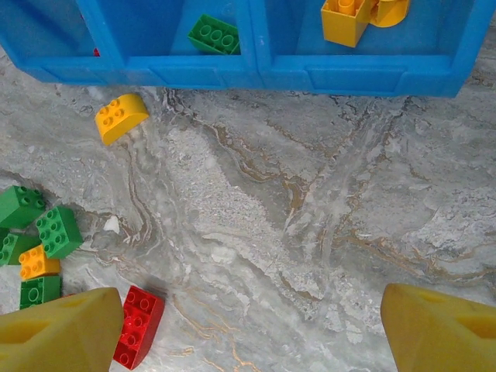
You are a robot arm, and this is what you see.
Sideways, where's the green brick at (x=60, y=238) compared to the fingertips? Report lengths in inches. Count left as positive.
+7.7
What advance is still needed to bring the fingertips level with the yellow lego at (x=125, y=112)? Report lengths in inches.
10.6
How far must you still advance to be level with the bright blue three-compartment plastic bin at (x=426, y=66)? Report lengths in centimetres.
15.5
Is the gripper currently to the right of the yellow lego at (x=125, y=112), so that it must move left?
yes
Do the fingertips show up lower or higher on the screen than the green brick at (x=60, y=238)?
lower
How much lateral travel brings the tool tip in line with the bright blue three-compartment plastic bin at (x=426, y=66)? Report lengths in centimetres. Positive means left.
-12.4
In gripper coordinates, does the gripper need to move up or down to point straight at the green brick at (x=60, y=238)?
down
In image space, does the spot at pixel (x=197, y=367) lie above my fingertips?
no
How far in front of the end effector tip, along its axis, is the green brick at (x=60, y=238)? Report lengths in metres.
0.191
